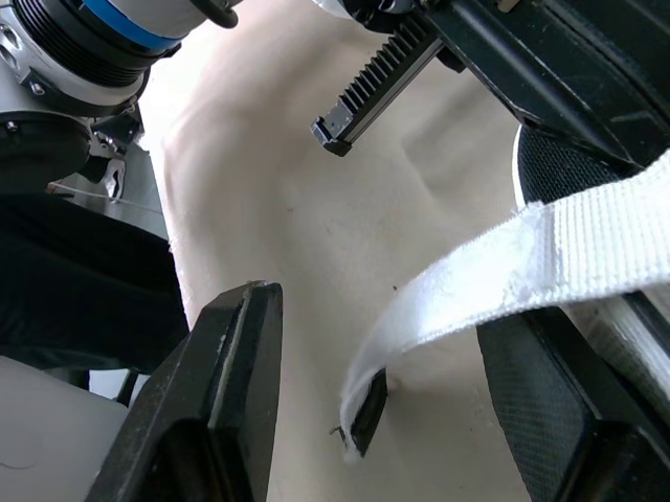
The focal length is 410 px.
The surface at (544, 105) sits 7.6 centimeters from the camera.
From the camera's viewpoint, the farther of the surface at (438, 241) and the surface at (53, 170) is the surface at (53, 170).
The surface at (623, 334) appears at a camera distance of 6.3 centimeters.
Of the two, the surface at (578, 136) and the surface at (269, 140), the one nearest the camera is the surface at (578, 136).
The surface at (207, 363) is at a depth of 6.4 centimeters.
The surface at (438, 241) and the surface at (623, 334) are 7.6 centimeters apart.
